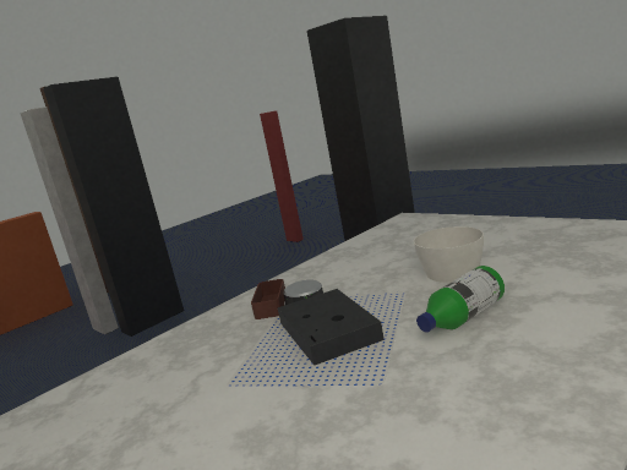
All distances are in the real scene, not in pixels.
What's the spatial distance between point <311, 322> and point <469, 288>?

~28.1 centimeters.

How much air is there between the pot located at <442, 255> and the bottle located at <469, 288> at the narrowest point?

~7.3 centimeters.

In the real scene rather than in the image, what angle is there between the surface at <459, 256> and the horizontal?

~80°.

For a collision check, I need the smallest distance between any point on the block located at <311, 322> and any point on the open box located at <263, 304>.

~4.1 centimeters.

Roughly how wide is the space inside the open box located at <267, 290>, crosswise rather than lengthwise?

~5.4 centimeters.

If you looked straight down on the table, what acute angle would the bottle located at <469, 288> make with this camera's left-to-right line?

~39°.

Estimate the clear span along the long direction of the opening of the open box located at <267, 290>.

~11.8 centimeters.

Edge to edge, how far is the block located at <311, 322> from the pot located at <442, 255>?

~18.9 centimeters.

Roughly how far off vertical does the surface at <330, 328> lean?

~90°.

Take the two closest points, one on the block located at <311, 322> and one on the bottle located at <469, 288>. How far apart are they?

~6.0 centimeters.

